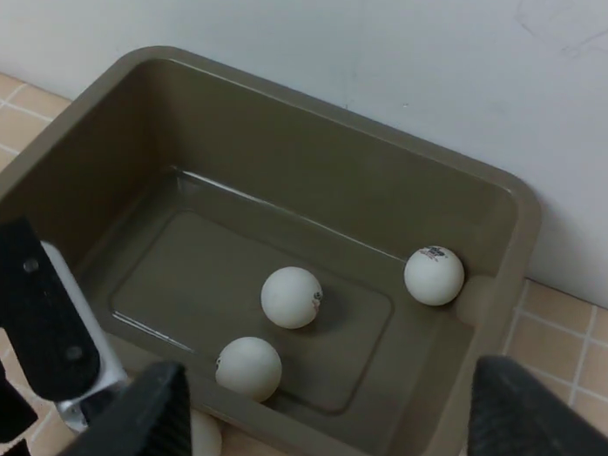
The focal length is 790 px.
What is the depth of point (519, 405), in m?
0.10
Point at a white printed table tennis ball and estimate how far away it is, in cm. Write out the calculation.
Pixel: (290, 290)
Endpoints: (281, 326), (300, 268)
Size in the image = sqrt((300 - 281)^2 + (326 - 268)^2) = 61 px
Actual size ≈ 4.0 cm
Distance = focal length * actual size / size in the image = 790 * 4.0 / 61 = 51.8 cm
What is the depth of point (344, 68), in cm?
51.1
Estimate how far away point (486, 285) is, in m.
0.50
